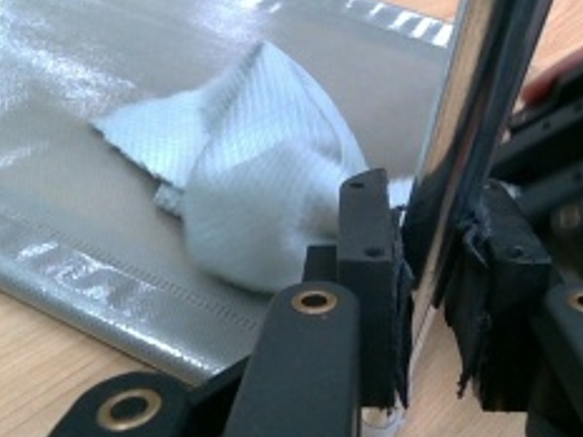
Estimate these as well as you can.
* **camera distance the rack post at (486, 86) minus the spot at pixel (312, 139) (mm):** -100
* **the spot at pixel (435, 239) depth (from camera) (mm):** 89
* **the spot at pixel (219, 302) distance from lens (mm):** 179
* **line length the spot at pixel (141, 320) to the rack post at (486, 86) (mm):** 131
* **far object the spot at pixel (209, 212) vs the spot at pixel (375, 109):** spot at pixel (375, 109)
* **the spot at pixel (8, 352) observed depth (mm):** 164
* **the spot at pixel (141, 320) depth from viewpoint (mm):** 172
